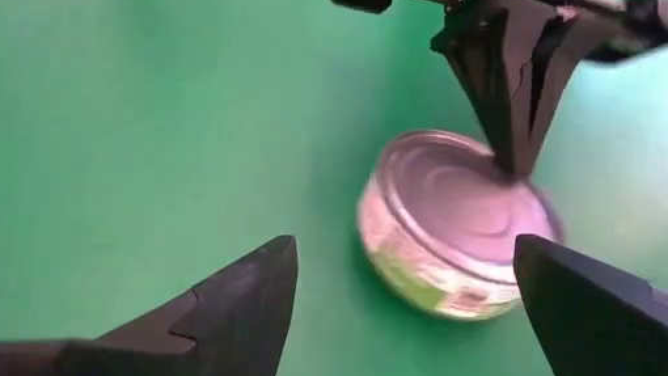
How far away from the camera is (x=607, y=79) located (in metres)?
0.333

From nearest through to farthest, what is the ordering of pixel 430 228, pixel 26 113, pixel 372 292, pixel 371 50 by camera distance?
pixel 430 228 < pixel 372 292 < pixel 26 113 < pixel 371 50

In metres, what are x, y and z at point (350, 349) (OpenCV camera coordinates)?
(0.007, 0.066, 0.176)

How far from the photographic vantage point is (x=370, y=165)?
0.785ft

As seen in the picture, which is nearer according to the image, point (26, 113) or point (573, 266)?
point (573, 266)

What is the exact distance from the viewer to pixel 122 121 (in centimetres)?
23.5

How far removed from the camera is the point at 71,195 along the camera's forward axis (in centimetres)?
20.4

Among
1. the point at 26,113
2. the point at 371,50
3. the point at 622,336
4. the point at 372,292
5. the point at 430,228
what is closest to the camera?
the point at 622,336

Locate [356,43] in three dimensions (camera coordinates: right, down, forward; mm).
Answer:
(18, -107, 312)

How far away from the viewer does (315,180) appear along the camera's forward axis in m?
0.227

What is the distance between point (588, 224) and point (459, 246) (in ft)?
0.393

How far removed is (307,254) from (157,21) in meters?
0.201

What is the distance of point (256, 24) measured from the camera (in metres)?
0.308

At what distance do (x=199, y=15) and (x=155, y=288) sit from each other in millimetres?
205

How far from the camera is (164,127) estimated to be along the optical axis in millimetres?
236

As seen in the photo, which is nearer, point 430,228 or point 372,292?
point 430,228

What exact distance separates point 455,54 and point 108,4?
23.9 cm

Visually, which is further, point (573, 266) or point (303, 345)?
point (303, 345)

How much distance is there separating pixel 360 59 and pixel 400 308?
18.2 cm

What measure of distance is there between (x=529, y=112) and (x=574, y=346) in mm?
142

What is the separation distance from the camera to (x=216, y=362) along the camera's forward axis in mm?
65

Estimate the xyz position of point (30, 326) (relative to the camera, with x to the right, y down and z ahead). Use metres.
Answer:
(-0.112, 0.051, 0.168)

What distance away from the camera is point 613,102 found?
12.29 inches
